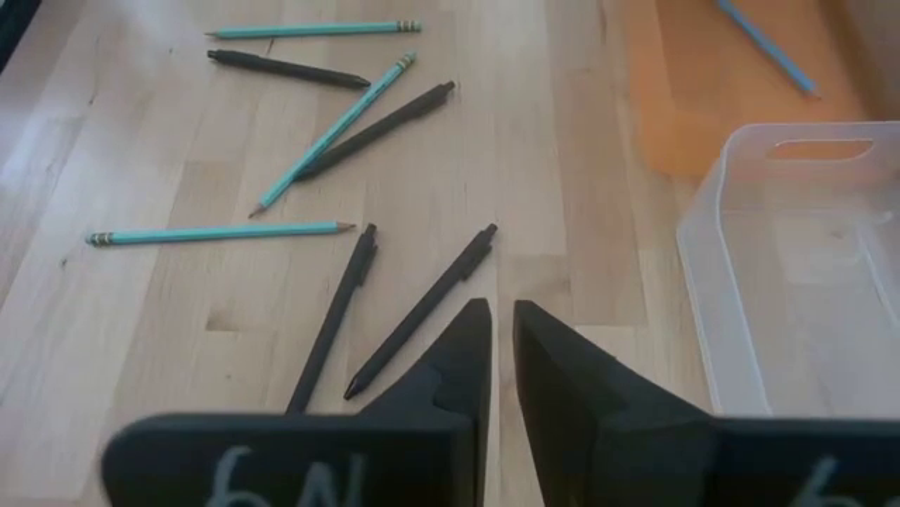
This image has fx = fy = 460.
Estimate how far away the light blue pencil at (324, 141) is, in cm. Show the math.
Actual size ≈ 18.9 cm
Edge pixels: (250, 215), (414, 52)
Apparent size = √((414 − 250)² + (215 − 52)²) = 231 px
Depth = focal length × actual size ÷ apparent size = 460 × 18.9 ÷ 231 = 37.6 cm
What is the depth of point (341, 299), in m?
0.293
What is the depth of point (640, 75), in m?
0.346
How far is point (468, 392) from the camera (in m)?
0.065
